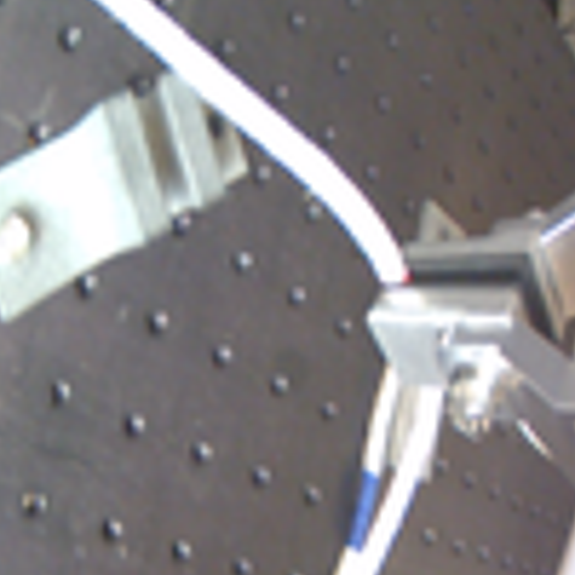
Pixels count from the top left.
point (20, 25) observed depth ... 0.16 meters.
distance camera to point (71, 106) ... 0.17 meters.
straight-line distance point (244, 572) to point (83, 129) ... 0.12 meters.
viewer distance to point (244, 572) ... 0.21 meters.
nearer to lens (point (186, 152) / point (278, 261)) ... Point (186, 152).
point (267, 428) depth from viewpoint ... 0.21 meters.
